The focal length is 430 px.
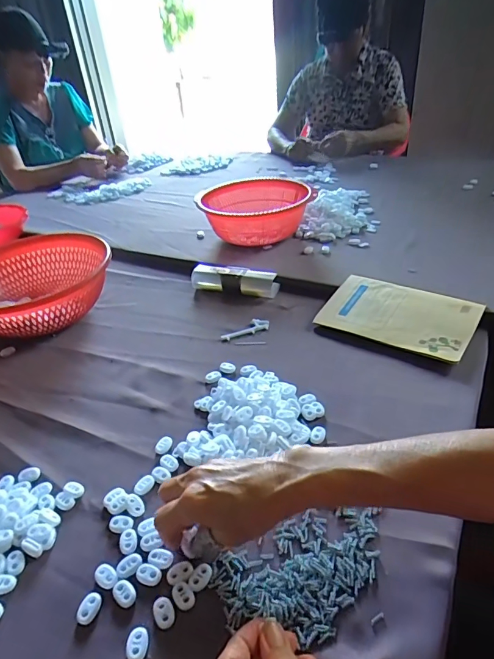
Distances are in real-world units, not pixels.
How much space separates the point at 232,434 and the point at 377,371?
0.218 m

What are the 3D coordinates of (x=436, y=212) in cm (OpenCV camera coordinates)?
(48.9, -30.3, 112.2)

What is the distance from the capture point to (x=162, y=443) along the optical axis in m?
0.491

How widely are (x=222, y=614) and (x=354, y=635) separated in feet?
0.330

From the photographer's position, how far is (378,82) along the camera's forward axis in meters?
1.634

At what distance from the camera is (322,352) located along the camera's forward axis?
630 mm

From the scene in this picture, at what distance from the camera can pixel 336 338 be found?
645 mm

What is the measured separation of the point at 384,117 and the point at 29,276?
133.6cm

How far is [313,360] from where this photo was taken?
61.6 cm

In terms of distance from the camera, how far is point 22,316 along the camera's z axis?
64.5 cm

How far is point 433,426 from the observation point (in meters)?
0.482

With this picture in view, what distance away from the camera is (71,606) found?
0.360 m

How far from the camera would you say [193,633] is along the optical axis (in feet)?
1.093

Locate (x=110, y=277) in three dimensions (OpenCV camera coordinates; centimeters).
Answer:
(-28.2, -10.6, 89.4)

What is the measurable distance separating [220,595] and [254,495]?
0.098 m

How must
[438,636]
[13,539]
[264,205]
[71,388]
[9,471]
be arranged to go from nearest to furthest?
[438,636]
[13,539]
[9,471]
[71,388]
[264,205]

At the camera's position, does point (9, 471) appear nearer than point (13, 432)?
Yes

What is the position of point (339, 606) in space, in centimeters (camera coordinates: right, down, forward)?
(7.2, 21.5, 33.8)

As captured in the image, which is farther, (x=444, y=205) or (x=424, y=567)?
(x=444, y=205)

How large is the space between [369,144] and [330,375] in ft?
4.056

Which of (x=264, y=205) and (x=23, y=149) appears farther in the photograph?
(x=23, y=149)

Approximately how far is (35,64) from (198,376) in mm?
1671

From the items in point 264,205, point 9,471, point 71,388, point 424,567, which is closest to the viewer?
point 424,567
